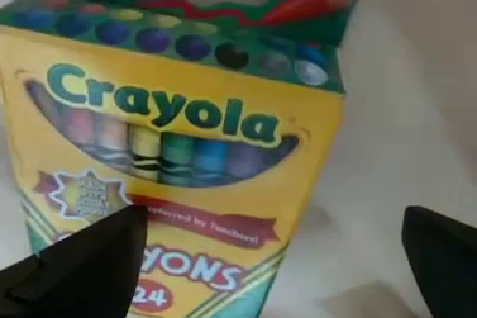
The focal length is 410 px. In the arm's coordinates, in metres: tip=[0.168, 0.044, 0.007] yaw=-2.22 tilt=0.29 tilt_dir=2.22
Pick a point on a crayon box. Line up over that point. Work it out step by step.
Crayon box: at (173, 137)
Going straight down, the gripper lands at: (277, 221)
Offset right in the picture ≈ -0.025 m
Offset up in the picture ≈ 0.028 m
Picture right, in the arm's axes = (cos(yaw), sin(yaw)) = (cos(-2.22), sin(-2.22)) = (-0.605, -0.797)
Picture up, in the arm's axes = (-sin(yaw), cos(yaw)) = (0.797, -0.605)
Move = offset right × picture right + offset up × picture up = -0.025 × (-0.605, -0.797) + 0.028 × (0.797, -0.605) = (0.037, 0.003) m
New position = tip + move = (0.168, 0.044) + (0.037, 0.003) = (0.205, 0.047) m
Length of the move = √(0.037² + 0.003²) = 0.037 m
Lined up before the move (within 0.02 m)? 0.037 ≥ 0.02, so no
